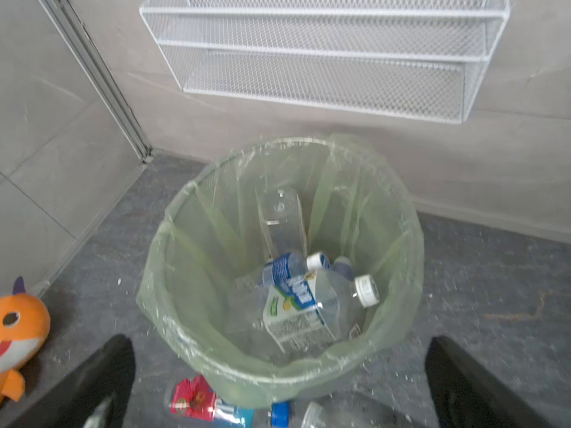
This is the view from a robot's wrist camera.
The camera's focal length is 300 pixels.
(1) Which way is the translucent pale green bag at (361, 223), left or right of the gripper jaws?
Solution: right
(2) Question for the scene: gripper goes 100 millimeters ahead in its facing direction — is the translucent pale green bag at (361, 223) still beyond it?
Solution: Yes
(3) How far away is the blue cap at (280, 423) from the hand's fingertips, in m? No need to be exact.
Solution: 0.41
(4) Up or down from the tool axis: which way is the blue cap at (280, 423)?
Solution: down
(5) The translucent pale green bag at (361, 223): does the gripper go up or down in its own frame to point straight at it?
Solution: down
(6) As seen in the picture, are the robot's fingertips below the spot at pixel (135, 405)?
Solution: No
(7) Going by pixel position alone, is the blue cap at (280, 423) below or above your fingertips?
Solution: Below
